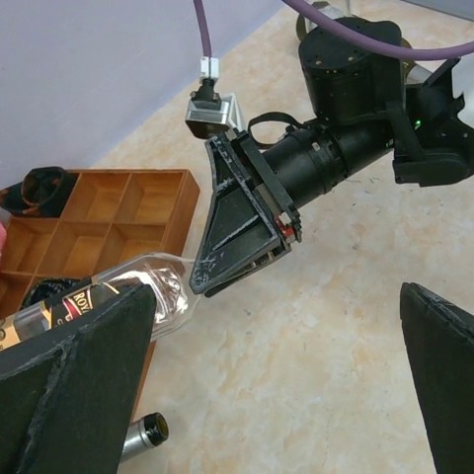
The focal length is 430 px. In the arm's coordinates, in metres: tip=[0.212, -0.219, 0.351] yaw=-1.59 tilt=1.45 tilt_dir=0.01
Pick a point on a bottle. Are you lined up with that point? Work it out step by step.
Bottle: pixel (159, 271)
Spot straight below the gripper: (347, 437)
Offset right in the image ≈ -0.122 m
Offset up in the image ≈ 0.095 m
Image right, in the arm's axes = (cos(yaw), sin(yaw)) = (cos(-1.59), sin(-1.59)) = (-0.019, -1.000)
Image up, in the arm's axes = (-sin(yaw), cos(yaw)) = (1.000, -0.019)
Move = offset right * image right + offset up * image up = -0.122 * (-0.019, -1.000) + 0.095 * (1.000, -0.019) = (0.097, 0.120) m
Target = tip + move = (0.212, -0.219) + (0.097, 0.120) = (0.309, -0.099) m
Distance to move = sqrt(0.097^2 + 0.120^2) = 0.154 m
Lined up (within 0.02 m)? 0.154 >= 0.02, so no
